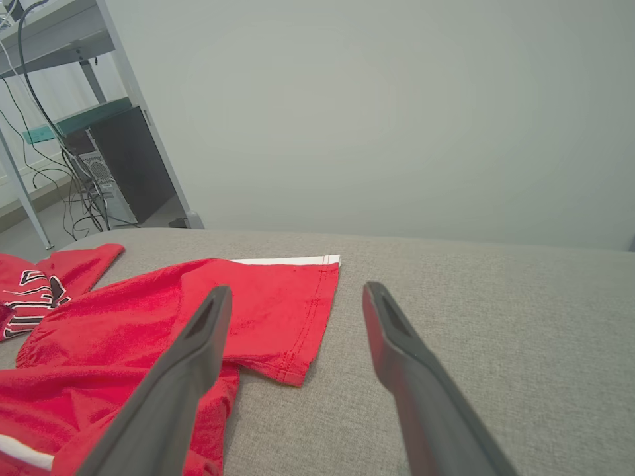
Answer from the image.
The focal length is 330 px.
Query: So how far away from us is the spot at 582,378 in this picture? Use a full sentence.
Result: From where the picture was taken, the spot at 582,378 is about 202 mm away.
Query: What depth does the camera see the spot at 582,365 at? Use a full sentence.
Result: The camera depth at the spot at 582,365 is 209 mm.
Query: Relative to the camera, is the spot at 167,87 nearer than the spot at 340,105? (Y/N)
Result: N.
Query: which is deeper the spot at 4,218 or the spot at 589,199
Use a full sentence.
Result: In terms of distance to the camera, between the spot at 4,218 and the spot at 589,199 the larger belongs to the spot at 4,218.
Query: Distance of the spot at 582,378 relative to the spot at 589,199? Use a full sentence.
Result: The estimated distance from the spot at 582,378 to the spot at 589,199 is 408 mm.
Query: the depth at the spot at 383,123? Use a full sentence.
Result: The distance from the camera to the spot at 383,123 is 539 mm.
